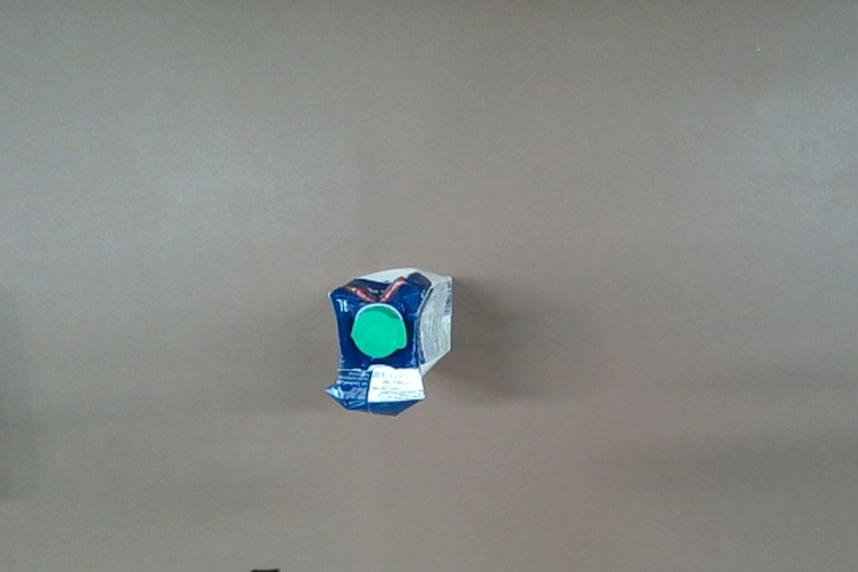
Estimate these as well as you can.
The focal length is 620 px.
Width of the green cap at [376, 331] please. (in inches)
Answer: The width of the green cap at [376, 331] is 1.3 in.
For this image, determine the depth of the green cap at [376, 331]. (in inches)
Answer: The distance from the camera to the green cap at [376, 331] comes out to 15.0 in.
